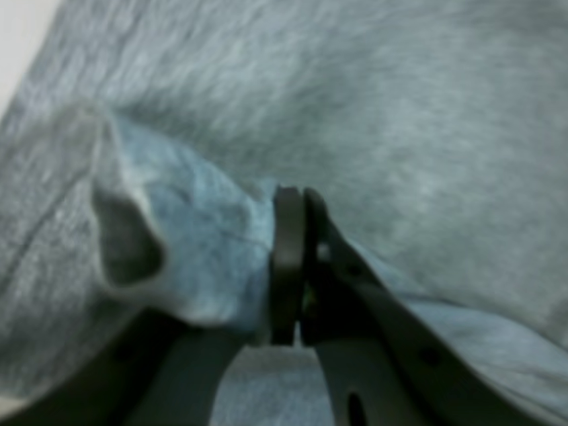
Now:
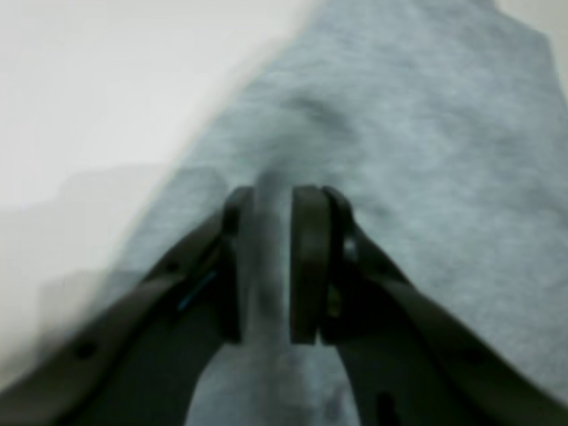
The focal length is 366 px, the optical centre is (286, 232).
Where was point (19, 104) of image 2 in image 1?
out of view
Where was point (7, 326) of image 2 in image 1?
out of view
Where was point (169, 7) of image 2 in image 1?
out of view
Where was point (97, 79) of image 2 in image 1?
out of view
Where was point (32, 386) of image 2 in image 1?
on the gripper
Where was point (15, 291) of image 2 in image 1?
out of view
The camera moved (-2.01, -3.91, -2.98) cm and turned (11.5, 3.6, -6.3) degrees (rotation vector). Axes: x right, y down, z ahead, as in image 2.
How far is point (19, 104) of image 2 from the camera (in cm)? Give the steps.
Same point in image 1: out of view, so can't triangulate
Estimated depth ≈ 13.3 cm
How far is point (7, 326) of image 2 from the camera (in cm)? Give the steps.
Same point in image 1: out of view, so can't triangulate
Estimated depth ≈ 13.9 cm
